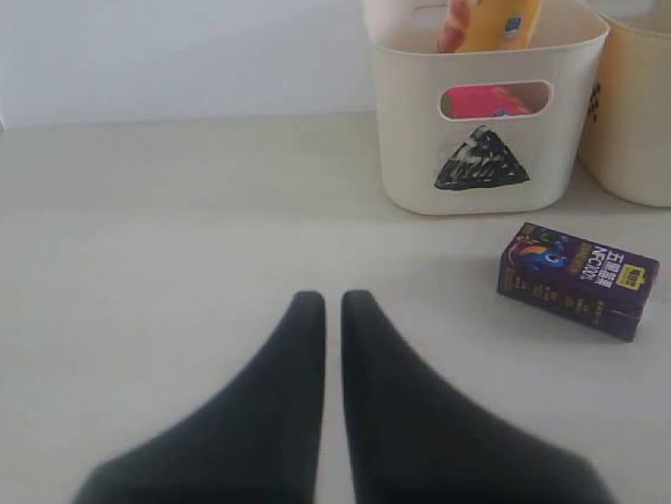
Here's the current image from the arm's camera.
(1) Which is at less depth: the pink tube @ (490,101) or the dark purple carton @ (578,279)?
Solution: The dark purple carton.
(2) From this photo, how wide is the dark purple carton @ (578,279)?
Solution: 56 millimeters.
